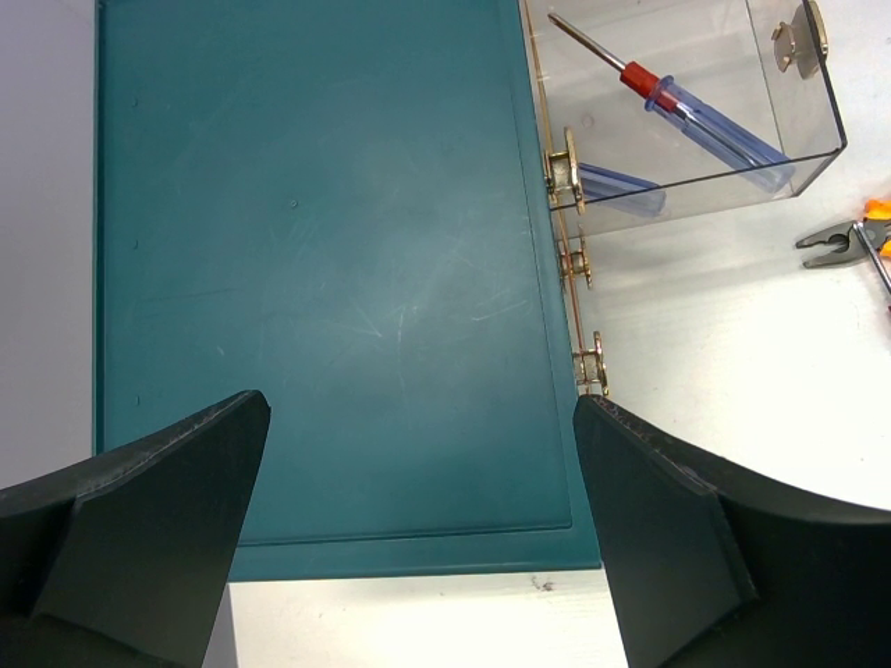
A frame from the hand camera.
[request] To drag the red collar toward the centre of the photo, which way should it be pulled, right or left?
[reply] Left.
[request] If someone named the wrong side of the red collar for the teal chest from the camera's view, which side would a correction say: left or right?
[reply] Left.
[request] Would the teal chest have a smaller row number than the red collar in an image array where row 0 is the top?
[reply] No.
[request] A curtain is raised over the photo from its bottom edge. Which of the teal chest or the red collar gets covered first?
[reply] The teal chest.
